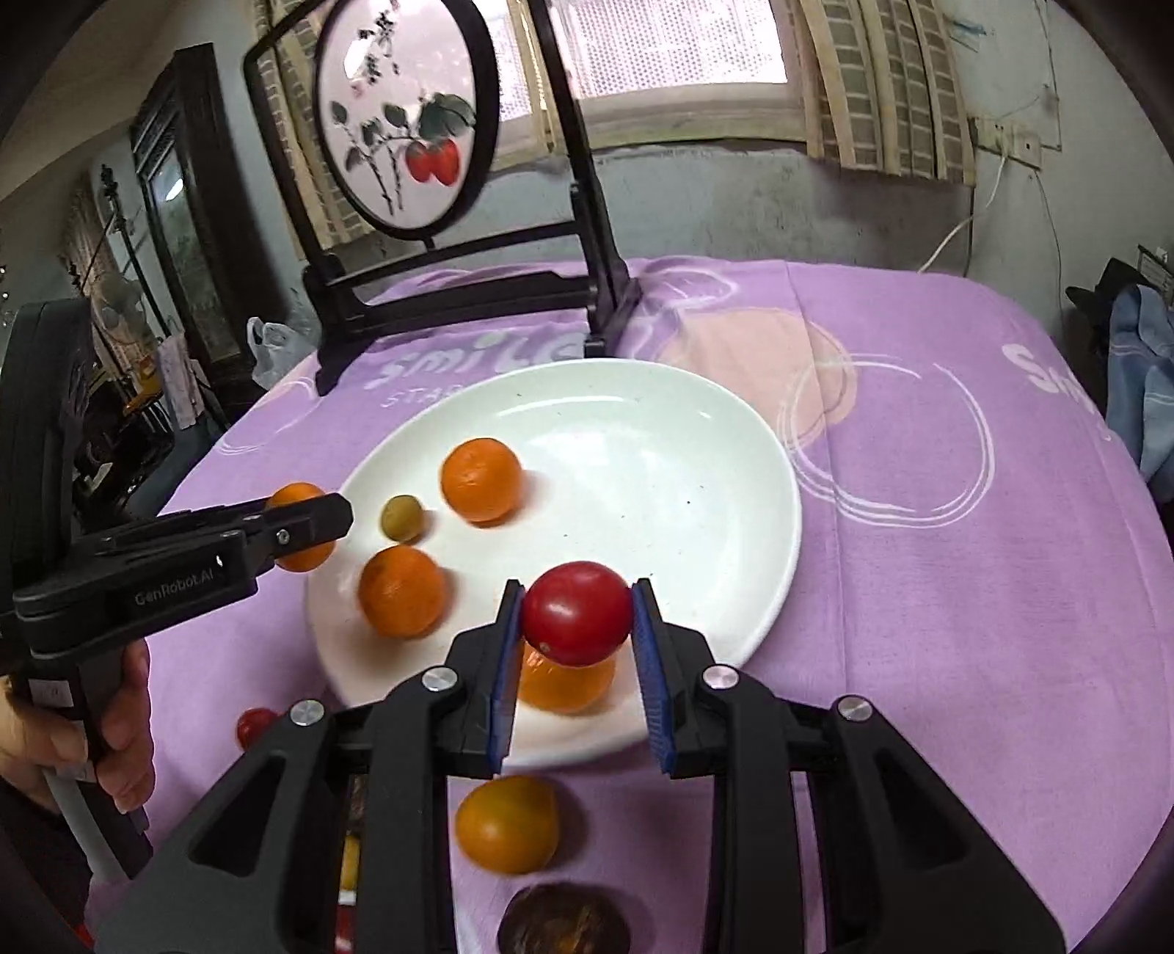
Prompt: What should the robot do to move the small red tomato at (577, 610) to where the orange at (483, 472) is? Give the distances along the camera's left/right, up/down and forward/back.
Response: left 0.050 m, up 0.035 m, forward 0.124 m

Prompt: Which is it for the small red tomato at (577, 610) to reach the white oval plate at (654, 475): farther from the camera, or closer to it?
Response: farther

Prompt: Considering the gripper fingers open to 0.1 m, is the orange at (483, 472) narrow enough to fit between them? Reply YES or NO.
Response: YES

